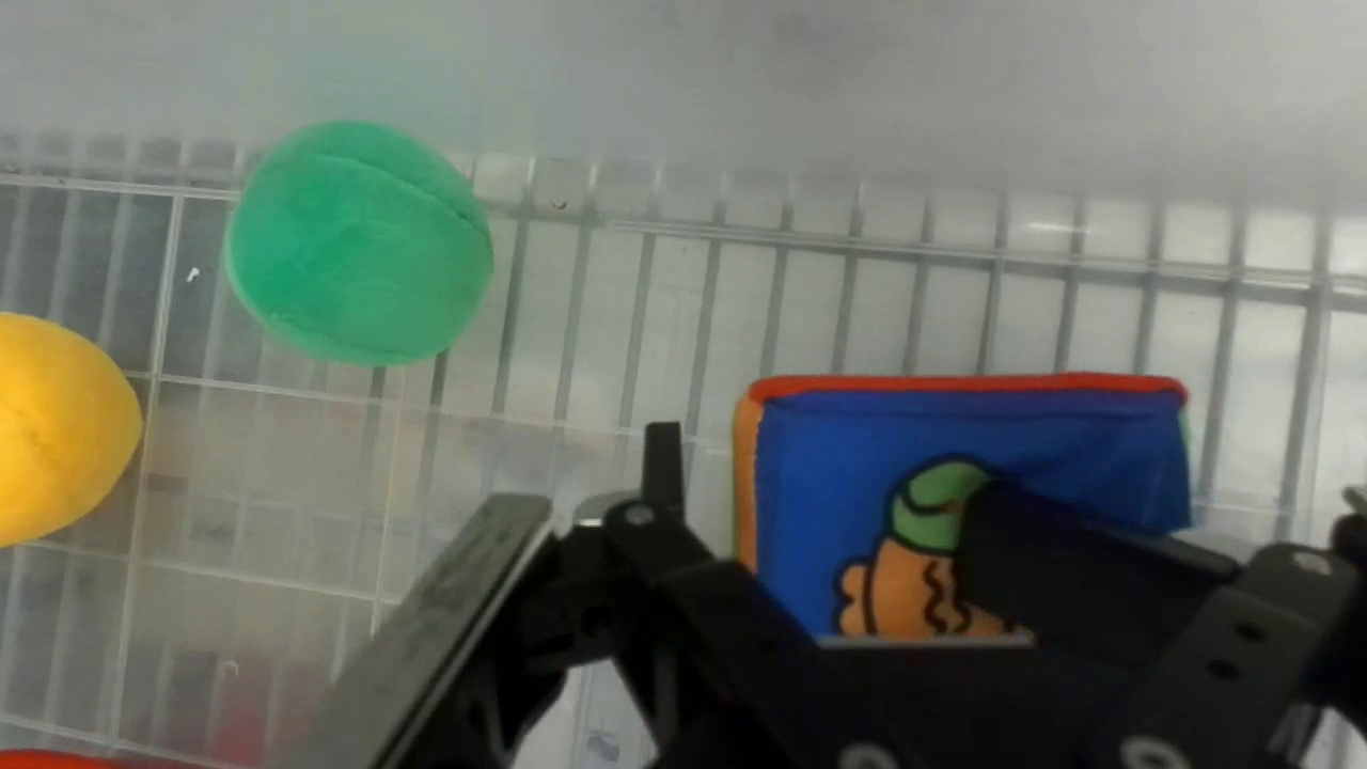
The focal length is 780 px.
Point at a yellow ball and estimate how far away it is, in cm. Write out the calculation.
Location: (53, 434)
Edges: (72, 331), (72, 523)
Size in the image = 523 - 331 = 192 px
True size ~ 5.6 cm
Distance = focal length * true size / size in the image = 780 * 5.6 / 192 = 22.8 cm
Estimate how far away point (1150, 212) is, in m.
0.214
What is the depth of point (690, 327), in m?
0.233
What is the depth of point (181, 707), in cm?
25.5
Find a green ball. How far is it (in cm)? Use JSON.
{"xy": [358, 245], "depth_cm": 19.0}
